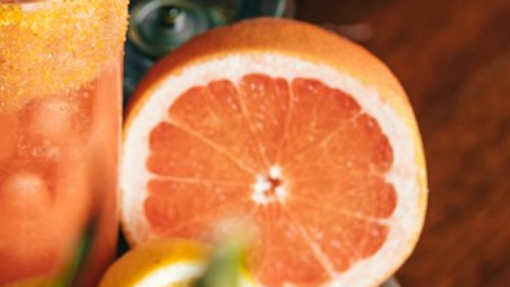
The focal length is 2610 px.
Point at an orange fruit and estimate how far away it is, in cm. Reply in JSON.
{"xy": [277, 158], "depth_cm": 87.1}
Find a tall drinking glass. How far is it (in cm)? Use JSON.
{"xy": [22, 86], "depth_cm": 79.3}
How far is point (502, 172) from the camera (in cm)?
108.1
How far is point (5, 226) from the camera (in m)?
0.84
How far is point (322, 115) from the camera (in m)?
0.86
